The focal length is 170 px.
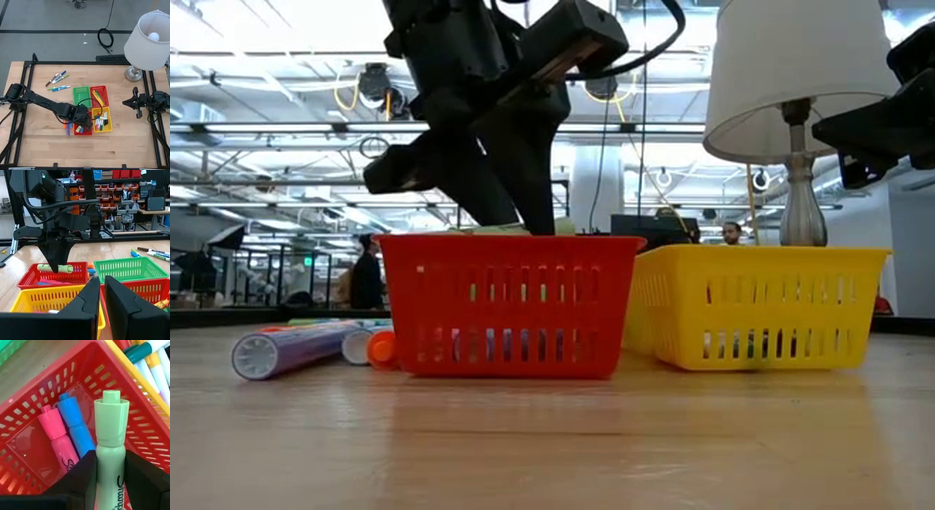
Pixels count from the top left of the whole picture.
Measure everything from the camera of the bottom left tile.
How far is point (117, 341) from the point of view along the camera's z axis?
0.16m

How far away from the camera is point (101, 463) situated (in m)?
0.09

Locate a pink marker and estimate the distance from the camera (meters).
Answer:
(53, 432), 0.148 meters

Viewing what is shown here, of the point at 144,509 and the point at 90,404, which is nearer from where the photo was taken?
the point at 144,509

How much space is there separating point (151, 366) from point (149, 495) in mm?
136

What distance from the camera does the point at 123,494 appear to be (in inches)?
3.58

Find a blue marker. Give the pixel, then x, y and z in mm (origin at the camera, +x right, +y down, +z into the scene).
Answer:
(74, 427), at (-9, 2, 149)

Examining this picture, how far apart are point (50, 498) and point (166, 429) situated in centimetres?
10.6

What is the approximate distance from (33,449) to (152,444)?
0.343 ft

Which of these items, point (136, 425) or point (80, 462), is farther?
point (136, 425)

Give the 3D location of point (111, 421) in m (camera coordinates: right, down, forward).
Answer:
(0.012, -0.002, 0.080)

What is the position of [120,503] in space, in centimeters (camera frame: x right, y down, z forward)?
(1.9, 4.1, 9.0)

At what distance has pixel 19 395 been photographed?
10.3 centimetres

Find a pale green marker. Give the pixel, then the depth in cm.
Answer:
(110, 451), 8.4 cm

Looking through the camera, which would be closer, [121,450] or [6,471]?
[121,450]

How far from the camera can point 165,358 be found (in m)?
0.17

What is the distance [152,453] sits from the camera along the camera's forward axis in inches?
6.13

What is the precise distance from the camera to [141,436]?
0.15m

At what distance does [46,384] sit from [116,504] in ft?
0.28

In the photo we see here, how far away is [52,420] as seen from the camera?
145 mm
